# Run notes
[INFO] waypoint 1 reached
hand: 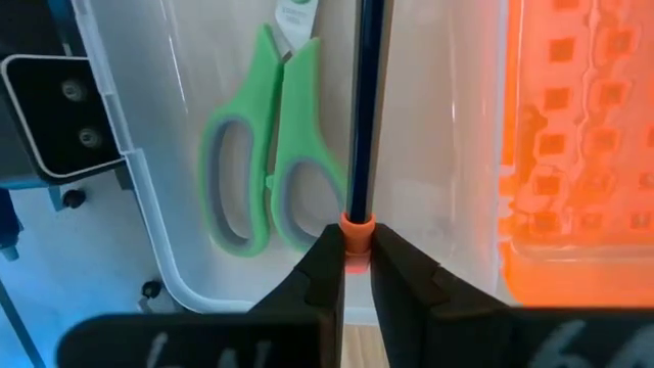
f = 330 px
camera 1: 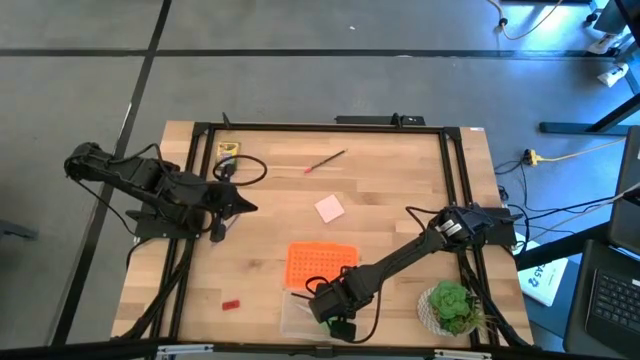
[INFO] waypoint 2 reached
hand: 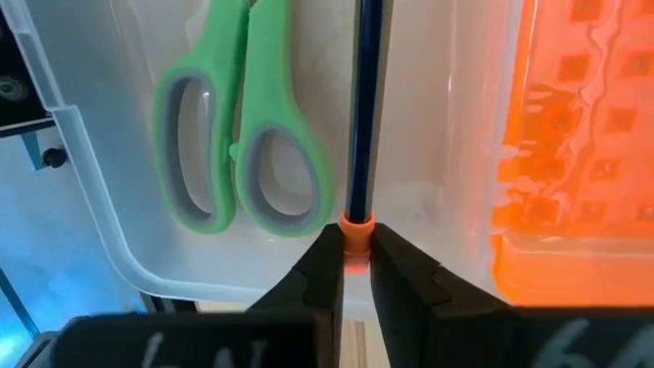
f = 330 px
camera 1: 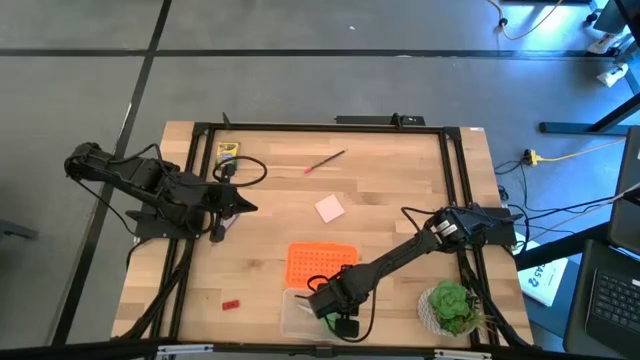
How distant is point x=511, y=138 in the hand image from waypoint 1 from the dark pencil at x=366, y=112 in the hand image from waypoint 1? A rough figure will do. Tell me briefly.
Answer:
Roughly 8cm.
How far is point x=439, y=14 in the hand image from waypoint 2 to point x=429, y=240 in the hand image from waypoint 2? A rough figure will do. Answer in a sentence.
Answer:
My estimate is 8cm.
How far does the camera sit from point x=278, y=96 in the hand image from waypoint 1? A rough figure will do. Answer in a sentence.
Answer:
Its depth is about 13cm.
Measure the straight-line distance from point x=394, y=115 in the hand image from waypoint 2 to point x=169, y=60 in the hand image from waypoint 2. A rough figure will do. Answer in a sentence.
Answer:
It comes to 8cm.
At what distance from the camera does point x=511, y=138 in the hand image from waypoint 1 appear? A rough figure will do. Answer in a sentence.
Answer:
I'd say 13cm.
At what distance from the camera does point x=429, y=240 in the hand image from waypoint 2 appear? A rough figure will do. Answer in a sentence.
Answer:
It's roughly 13cm from the lens.
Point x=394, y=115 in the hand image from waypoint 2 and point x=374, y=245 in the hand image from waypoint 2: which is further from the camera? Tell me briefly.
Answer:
Probably point x=394, y=115 in the hand image from waypoint 2.
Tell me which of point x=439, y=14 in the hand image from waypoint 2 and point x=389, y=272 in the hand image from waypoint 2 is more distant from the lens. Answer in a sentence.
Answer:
Point x=439, y=14 in the hand image from waypoint 2 sits farther back.
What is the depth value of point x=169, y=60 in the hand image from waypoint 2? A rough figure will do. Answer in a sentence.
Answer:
Its depth is about 12cm.
